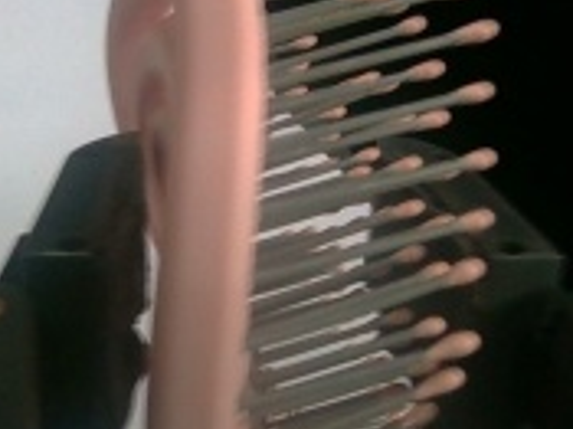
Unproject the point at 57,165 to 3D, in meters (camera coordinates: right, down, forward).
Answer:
(-0.107, -0.023, 0.322)

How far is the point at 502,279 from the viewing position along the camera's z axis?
3.20 inches

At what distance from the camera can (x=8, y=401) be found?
0.195 ft

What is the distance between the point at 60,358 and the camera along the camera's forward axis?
0.256 ft

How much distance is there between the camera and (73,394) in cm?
7.9

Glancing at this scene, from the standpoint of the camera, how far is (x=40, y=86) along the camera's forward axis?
1.123ft

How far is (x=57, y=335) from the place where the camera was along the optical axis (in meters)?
0.08

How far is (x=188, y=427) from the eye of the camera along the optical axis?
0.07 m

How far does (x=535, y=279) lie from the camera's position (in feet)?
0.27

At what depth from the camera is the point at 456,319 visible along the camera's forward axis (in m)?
0.08
